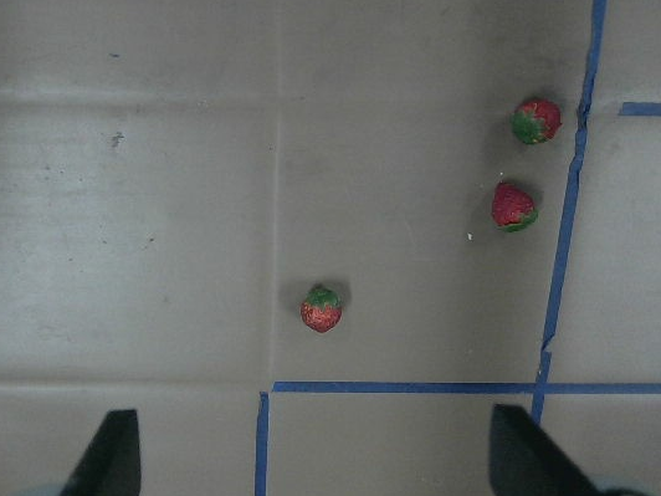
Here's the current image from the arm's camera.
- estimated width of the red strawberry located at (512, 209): 3.0 centimetres
